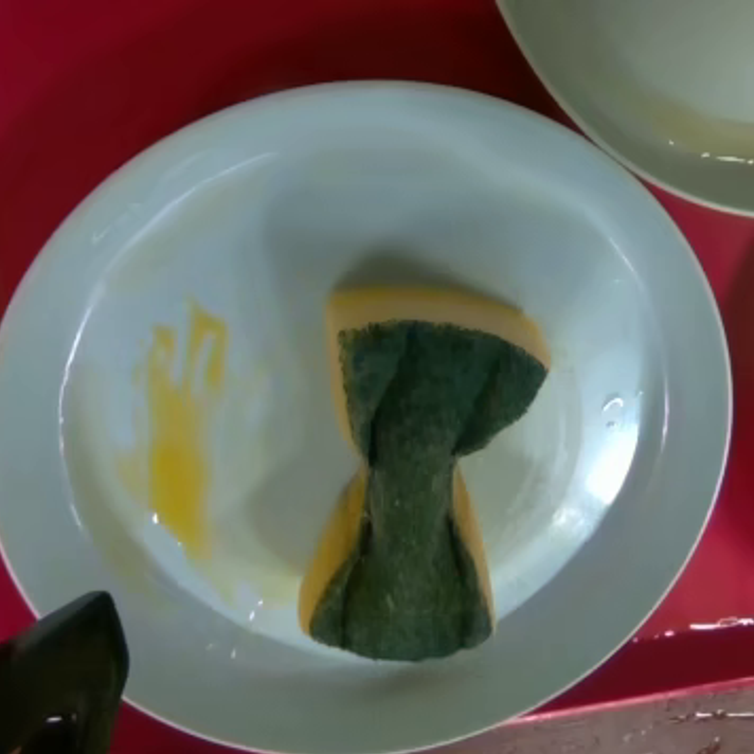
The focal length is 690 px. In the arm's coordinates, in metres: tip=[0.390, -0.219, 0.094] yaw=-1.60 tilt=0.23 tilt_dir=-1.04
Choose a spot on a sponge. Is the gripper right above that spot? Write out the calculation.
Sponge: at (437, 352)
Spot straight below the gripper: (390, 435)
Error right in the picture: about 0.010 m
Error up in the picture: about 0.019 m
Picture right, in the arm's axes = (cos(yaw), sin(yaw)) = (cos(-1.60), sin(-1.60)) = (-0.029, -1.000)
Picture up, in the arm's axes = (-sin(yaw), cos(yaw)) = (1.000, -0.029)
Move = error right * picture right + error up * picture up = 0.010 * (-0.029, -1.000) + 0.019 * (1.000, -0.029) = (0.019, -0.011) m
Goal = tip + move = (0.390, -0.219) + (0.019, -0.011) = (0.409, -0.230) m
Distance to move = sqrt(0.019^2 + (-0.011)^2) = 0.022 m
Lined up (within 0.02 m)? 0.022 >= 0.02, so no
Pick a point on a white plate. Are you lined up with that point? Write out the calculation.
White plate: at (375, 181)
Spot straight below the gripper: (390, 435)
Error right in the picture: about 0.000 m
Error up in the picture: about 0.054 m
Picture right, in the arm's axes = (cos(yaw), sin(yaw)) = (cos(-1.60), sin(-1.60)) = (-0.029, -1.000)
Picture up, in the arm's axes = (-sin(yaw), cos(yaw)) = (1.000, -0.029)
Move = error right * picture right + error up * picture up = 0.000 * (-0.029, -1.000) + 0.054 * (1.000, -0.029) = (0.054, -0.002) m
Goal = tip + move = (0.390, -0.219) + (0.054, -0.002) = (0.444, -0.221) m
Distance to move = sqrt(0.054^2 + (-0.002)^2) = 0.054 m
Lined up (within 0.02 m)? 0.054 >= 0.02, so no
